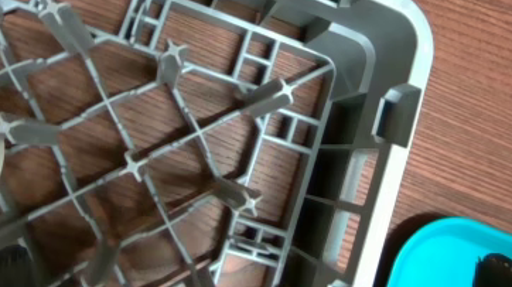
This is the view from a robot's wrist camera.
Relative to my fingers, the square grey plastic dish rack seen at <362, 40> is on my right.
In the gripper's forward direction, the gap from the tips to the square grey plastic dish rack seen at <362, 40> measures 17.4 cm.
